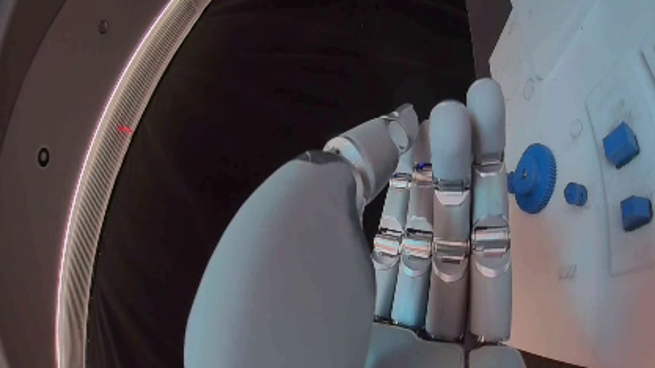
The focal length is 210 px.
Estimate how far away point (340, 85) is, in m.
0.743
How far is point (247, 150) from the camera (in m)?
0.699
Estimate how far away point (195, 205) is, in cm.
65.9
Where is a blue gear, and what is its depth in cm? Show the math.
Pixel: (534, 180)
Edges: (534, 143), (534, 213)
Size in pixels = 213 − 143 = 70 px
Physical size ≈ 5.9 cm
Distance from the camera = focal length × physical size / size in pixels = 210 × 5.9 / 70 = 17.7 cm
